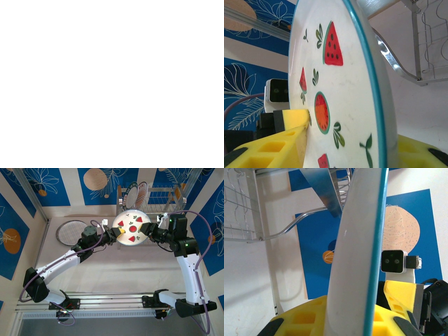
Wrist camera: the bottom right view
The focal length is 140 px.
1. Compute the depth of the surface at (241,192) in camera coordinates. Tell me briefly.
Close to 456mm.
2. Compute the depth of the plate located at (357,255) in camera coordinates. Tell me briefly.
Close to 56mm.
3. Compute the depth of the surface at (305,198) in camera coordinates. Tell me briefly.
Close to 652mm.
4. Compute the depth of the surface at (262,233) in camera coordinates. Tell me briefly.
Close to 491mm.
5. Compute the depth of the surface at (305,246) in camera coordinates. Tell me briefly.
Close to 659mm.
